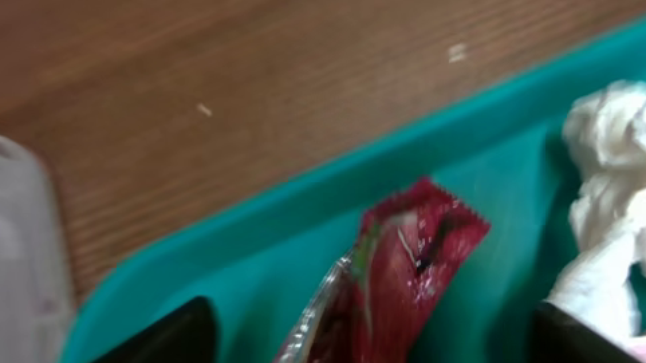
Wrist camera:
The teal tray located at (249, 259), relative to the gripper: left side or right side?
Left.
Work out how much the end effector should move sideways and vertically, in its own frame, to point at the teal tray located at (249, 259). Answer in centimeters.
4.2 centimeters left, 2.2 centimeters down.
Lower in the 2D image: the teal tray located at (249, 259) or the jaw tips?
The jaw tips.
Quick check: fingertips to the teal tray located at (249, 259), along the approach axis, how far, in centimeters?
5.0 centimeters.
